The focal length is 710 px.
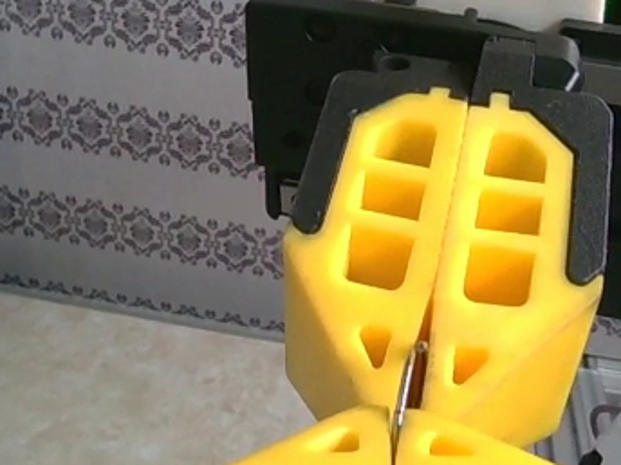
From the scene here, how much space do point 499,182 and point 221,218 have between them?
30.49 inches

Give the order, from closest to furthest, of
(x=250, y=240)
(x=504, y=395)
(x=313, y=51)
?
(x=504, y=395), (x=313, y=51), (x=250, y=240)

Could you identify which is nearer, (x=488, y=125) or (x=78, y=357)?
(x=488, y=125)

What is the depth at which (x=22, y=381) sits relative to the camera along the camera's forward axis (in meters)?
0.79

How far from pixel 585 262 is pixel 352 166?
42mm

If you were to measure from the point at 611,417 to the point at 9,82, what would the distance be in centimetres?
75.2

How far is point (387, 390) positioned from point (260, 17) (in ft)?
0.29

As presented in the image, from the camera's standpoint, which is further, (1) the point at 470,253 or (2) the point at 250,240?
(2) the point at 250,240

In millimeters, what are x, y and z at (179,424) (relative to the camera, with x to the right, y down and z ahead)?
(-129, 192, 745)

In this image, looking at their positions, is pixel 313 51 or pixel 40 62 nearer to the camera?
pixel 313 51

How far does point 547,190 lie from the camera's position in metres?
0.12

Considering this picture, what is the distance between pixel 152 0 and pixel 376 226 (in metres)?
0.71

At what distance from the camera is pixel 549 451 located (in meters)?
0.73

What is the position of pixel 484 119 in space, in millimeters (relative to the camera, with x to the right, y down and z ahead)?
(31, -20, 125)

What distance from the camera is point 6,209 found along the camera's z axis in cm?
93.8

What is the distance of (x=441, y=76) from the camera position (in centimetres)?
13.6

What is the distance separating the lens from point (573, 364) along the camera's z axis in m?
0.11

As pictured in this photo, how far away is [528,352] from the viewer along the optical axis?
101 mm

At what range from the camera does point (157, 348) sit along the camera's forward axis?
84.1 cm

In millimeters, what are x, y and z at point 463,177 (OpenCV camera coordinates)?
(26, -9, 119)

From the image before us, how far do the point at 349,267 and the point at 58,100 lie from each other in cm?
79.8

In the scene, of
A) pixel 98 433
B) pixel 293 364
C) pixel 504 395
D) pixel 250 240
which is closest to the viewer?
pixel 504 395

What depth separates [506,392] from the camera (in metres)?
0.10
